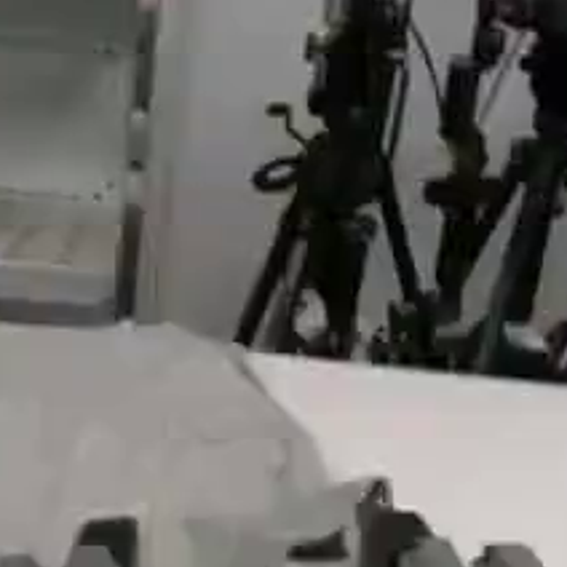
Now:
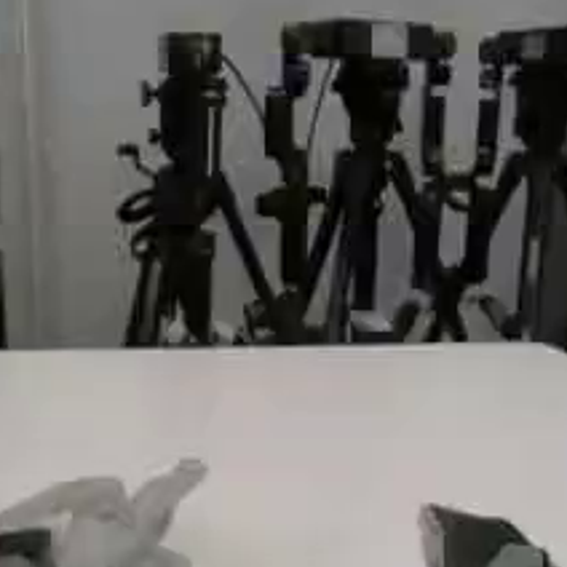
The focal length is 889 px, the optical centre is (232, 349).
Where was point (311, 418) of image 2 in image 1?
out of view
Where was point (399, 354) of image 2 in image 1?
out of view
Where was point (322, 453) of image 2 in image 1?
out of view
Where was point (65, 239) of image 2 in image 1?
[185, 200]
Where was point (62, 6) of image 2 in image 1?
out of view
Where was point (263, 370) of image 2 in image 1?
[491, 408]
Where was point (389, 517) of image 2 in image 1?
out of view
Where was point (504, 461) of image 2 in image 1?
out of view
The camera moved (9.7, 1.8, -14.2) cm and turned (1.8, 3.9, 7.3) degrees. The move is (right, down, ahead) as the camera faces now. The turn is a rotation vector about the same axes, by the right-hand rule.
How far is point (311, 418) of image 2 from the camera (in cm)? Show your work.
In image 1: out of view, so can't triangulate
Estimated depth ≈ 57.5 cm
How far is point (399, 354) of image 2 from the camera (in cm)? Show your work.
In image 1: out of view, so can't triangulate
Estimated depth ≈ 70.8 cm
